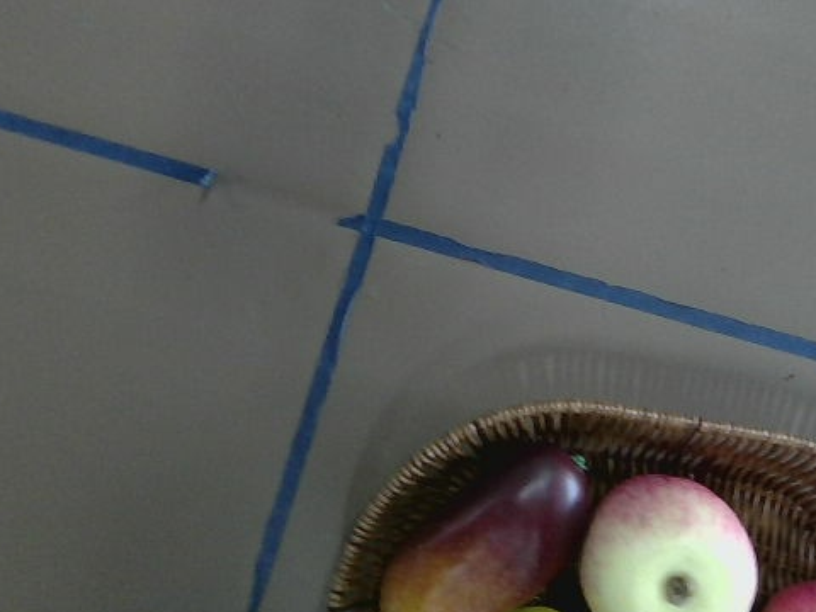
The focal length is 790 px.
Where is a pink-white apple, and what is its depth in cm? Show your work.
Pixel: (668, 556)
Endpoints: (582, 549), (753, 549)
Apparent size = 753 - 582 = 171 px
Real size ≈ 7.7 cm
Distance from the camera = focal length × real size / apparent size = 790 × 7.7 / 171 = 35.6 cm
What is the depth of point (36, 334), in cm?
42.3
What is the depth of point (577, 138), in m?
0.427
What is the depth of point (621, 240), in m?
0.426
